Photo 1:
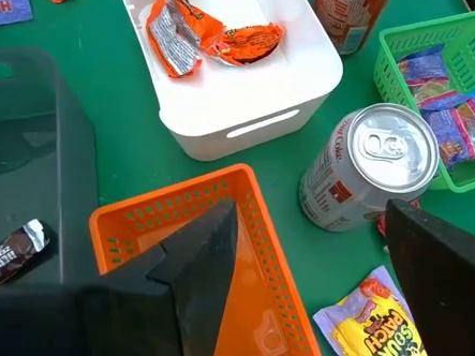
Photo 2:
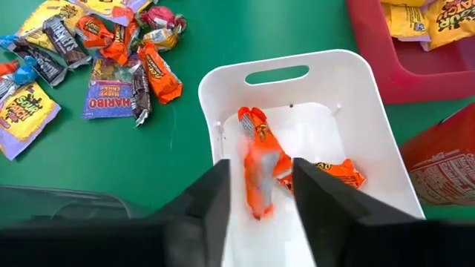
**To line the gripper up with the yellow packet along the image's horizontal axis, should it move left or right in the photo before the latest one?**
right

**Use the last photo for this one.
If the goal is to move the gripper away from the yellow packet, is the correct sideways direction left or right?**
right

